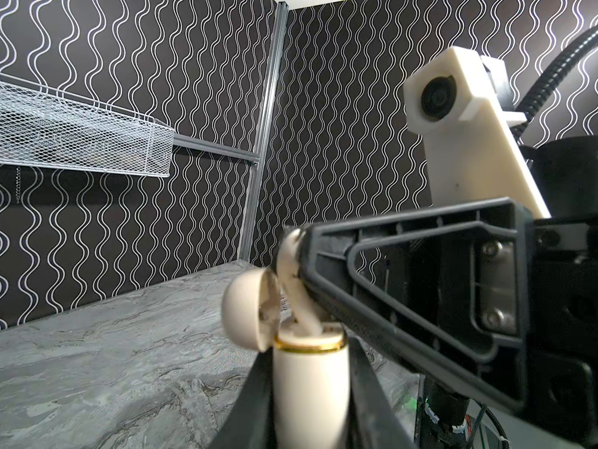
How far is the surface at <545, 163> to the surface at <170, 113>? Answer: about 31.7 inches
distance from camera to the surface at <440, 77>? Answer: about 4.4 inches
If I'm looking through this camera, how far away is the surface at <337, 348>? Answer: about 2.8 inches
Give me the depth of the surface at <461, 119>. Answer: about 4.3 inches
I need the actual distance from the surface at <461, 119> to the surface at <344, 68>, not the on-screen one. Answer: about 33.7 inches
